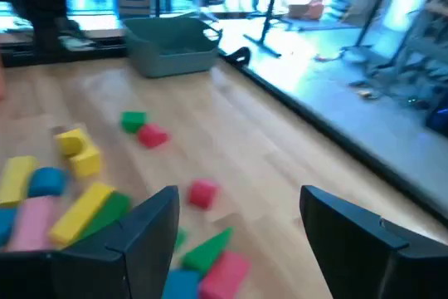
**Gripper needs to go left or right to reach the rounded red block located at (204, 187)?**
left

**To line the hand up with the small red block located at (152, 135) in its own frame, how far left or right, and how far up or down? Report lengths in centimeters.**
left: 10.5; down: 6.2

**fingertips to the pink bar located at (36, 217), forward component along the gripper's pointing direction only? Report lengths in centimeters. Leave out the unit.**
13.4

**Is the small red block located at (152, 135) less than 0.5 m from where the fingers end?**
yes

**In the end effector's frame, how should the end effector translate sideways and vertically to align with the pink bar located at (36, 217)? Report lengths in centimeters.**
left: 19.5; down: 10.4

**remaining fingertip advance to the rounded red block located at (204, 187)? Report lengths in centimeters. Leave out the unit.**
19.4

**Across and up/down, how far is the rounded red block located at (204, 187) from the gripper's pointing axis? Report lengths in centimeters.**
left: 2.6; down: 10.1

